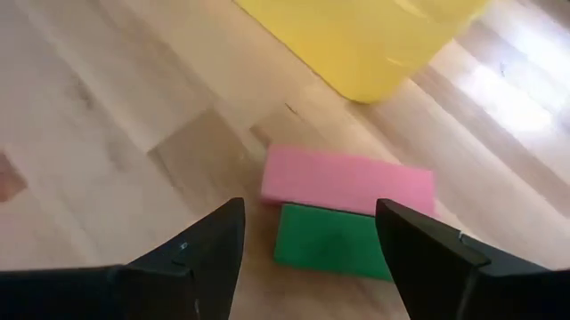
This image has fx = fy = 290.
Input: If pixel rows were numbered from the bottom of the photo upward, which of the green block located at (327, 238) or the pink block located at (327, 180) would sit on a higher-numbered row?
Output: the pink block
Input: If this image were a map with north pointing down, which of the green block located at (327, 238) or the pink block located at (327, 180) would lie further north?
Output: the green block
